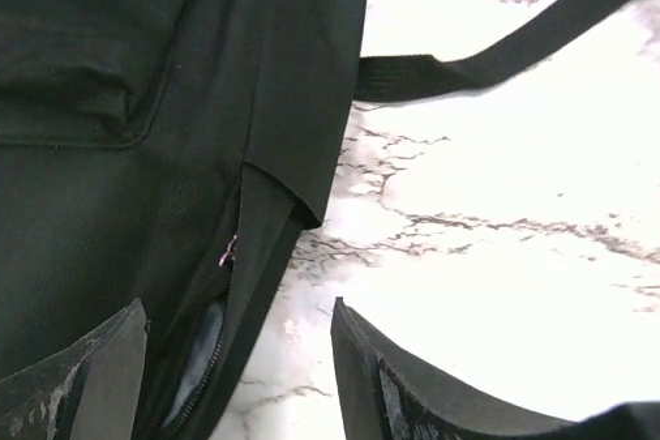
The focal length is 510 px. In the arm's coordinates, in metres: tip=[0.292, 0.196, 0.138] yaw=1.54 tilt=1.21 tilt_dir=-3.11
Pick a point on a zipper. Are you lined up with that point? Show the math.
Zipper: at (226, 259)
Going straight down, the gripper lands at: (286, 367)
Offset right in the image ≈ -0.016 m
Offset up in the image ≈ 0.038 m
Image right, in the arm's axes = (cos(yaw), sin(yaw)) = (cos(1.54), sin(1.54)) = (0.031, 1.000)
Image up, in the arm's axes = (-sin(yaw), cos(yaw)) = (-1.000, 0.031)
Move = offset right × image right + offset up × image up = -0.016 × (0.031, 1.000) + 0.038 × (-1.000, 0.031) = (-0.038, -0.015) m
New position = tip + move = (0.292, 0.196) + (-0.038, -0.015) = (0.254, 0.181) m
Length of the move = √((-0.038)² + (-0.015)²) = 0.041 m
Lined up (within 0.02 m)? 0.041 ≥ 0.02, so no
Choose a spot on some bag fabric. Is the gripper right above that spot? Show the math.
Bag fabric: at (85, 171)
Going straight down, the gripper lands at: (286, 367)
Offset right in the image ≈ -0.058 m
Offset up in the image ≈ 0.059 m
Image right, in the arm's axes = (cos(yaw), sin(yaw)) = (cos(1.54), sin(1.54)) = (0.031, 1.000)
Image up, in the arm's axes = (-sin(yaw), cos(yaw)) = (-1.000, 0.031)
Move = offset right × image right + offset up × image up = -0.058 × (0.031, 1.000) + 0.059 × (-1.000, 0.031) = (-0.061, -0.056) m
New position = tip + move = (0.292, 0.196) + (-0.061, -0.056) = (0.231, 0.140) m
Length of the move = √((-0.061)² + (-0.056)²) = 0.083 m
Lined up (within 0.02 m)? 0.083 ≥ 0.02, so no
